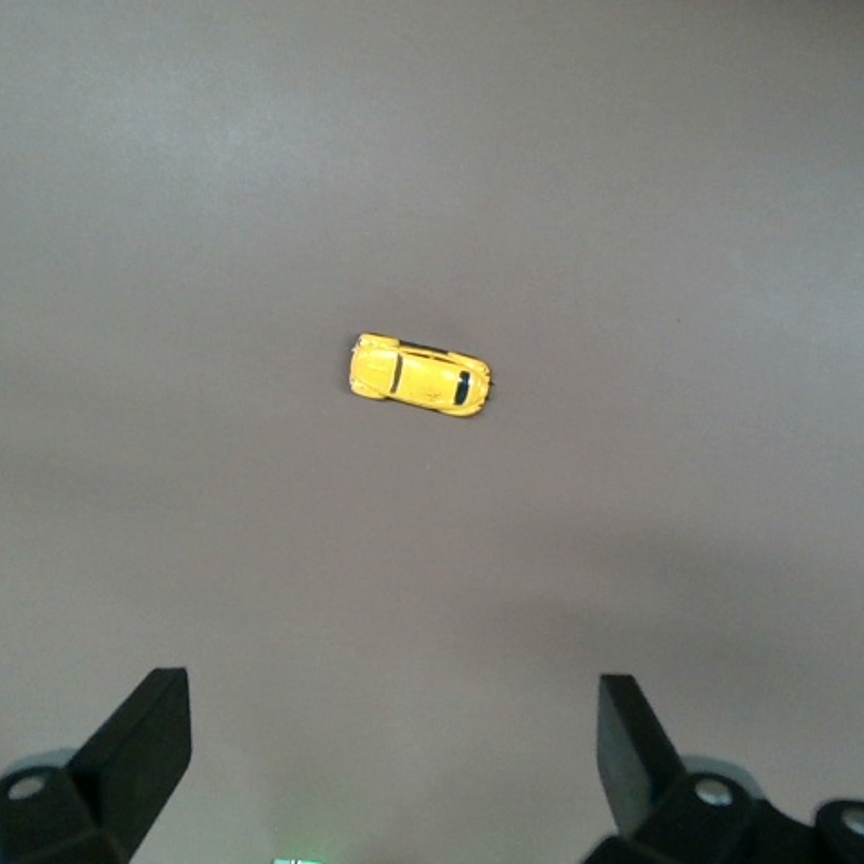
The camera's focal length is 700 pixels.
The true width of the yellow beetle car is 45 mm.
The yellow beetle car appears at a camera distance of 515 mm.
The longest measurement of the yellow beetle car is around 104 mm.
